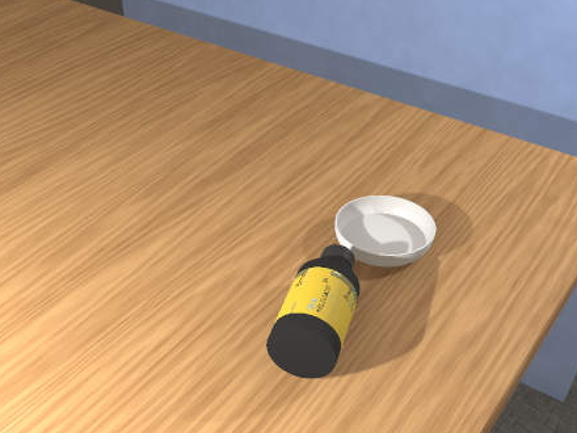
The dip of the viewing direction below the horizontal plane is 36°.
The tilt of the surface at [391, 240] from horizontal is 0°.
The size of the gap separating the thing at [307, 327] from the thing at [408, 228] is 0.023m.
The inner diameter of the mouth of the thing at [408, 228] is 0.090m.
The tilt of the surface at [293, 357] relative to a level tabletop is 90°.
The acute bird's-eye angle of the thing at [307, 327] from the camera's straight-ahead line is 16°.
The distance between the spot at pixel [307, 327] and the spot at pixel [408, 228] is 0.215m.
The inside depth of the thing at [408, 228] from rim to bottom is 0.017m.
